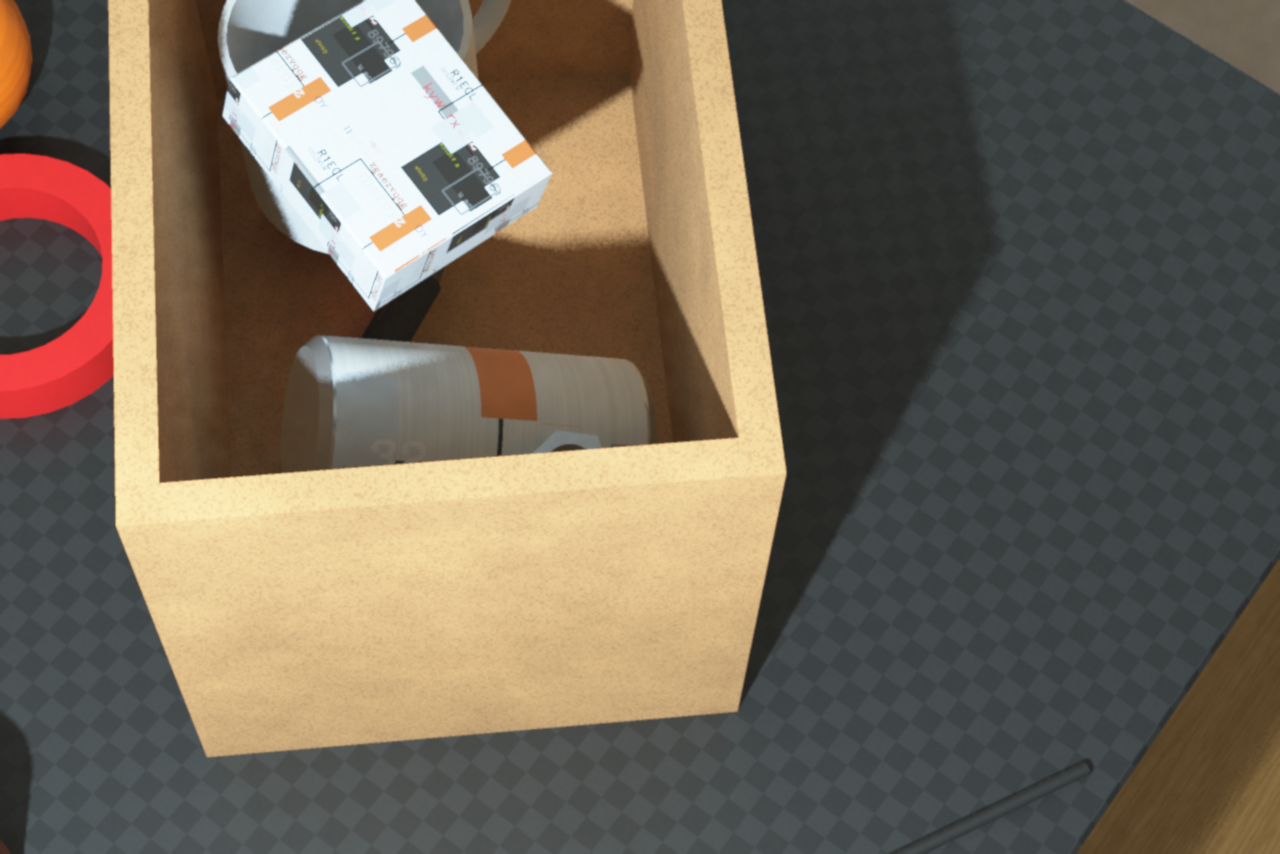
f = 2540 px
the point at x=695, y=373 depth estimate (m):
0.890
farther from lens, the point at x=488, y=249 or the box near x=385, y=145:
point at x=488, y=249
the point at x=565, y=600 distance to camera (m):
0.840
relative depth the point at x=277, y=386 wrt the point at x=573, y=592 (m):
0.177
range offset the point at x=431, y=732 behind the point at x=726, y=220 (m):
0.148
